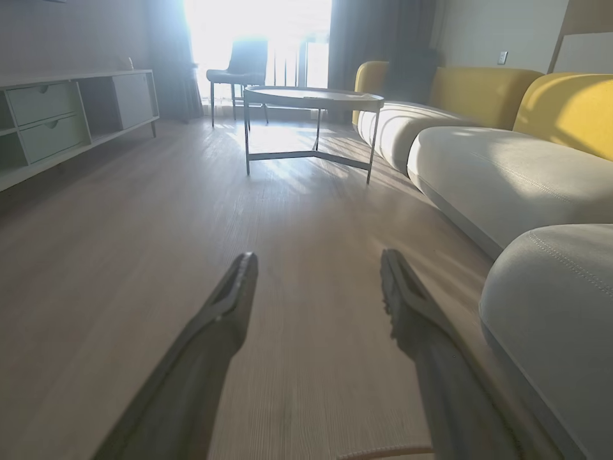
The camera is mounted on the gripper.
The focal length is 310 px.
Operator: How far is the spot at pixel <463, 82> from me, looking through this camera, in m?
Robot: Approximately 2.31 m.
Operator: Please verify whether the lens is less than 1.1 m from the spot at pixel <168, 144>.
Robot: No
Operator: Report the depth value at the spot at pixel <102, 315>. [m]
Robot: Somewhere near 0.86 m.
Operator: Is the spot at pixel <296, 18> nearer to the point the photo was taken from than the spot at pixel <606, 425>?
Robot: No
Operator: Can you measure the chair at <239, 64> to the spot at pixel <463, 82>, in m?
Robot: I get 2.38 m.
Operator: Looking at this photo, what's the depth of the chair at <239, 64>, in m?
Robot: Roughly 3.46 m from the viewpoint.
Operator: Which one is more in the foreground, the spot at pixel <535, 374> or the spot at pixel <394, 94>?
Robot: The spot at pixel <535, 374>.
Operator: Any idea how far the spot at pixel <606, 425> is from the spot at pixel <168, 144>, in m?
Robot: The distance is about 2.75 m.
